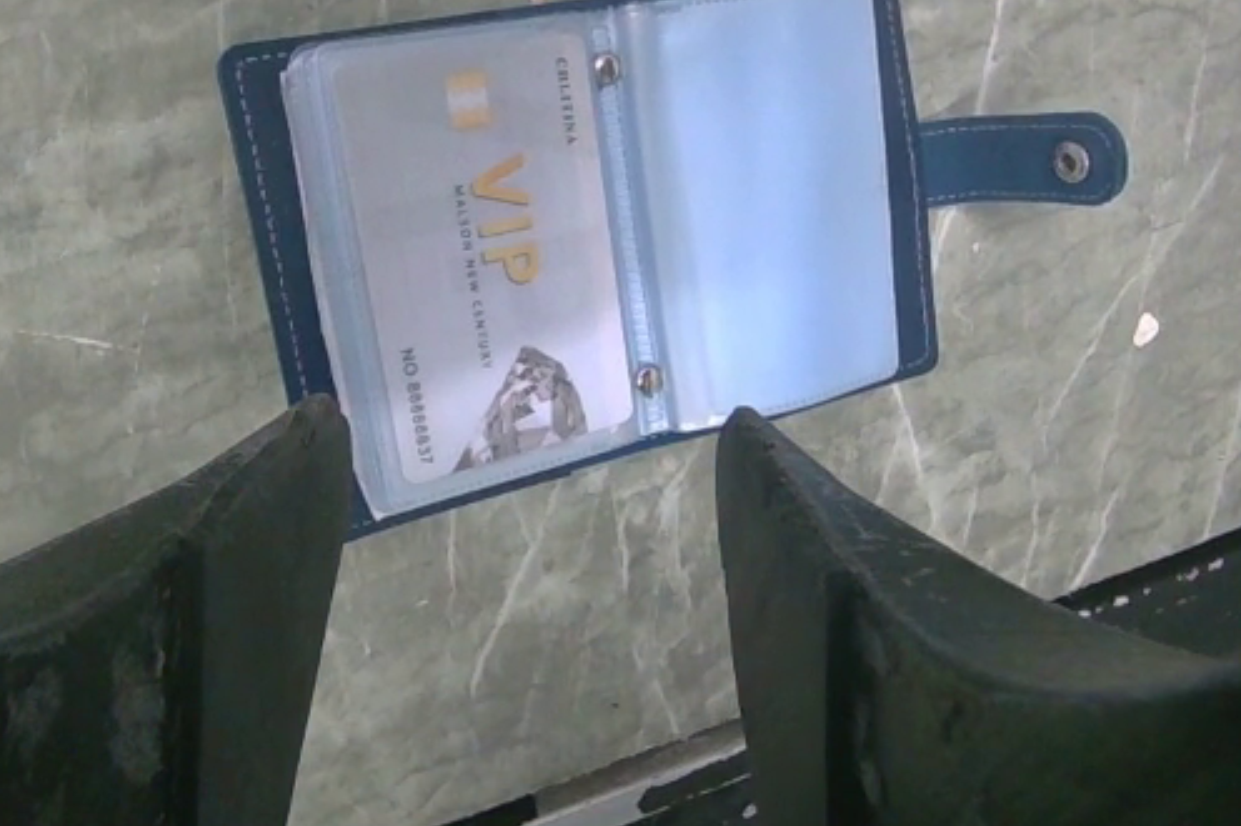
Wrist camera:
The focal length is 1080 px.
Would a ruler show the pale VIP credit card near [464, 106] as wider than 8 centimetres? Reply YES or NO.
NO
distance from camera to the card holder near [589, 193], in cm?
23
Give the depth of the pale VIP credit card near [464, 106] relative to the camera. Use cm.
22
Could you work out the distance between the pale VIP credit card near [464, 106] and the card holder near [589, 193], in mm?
33
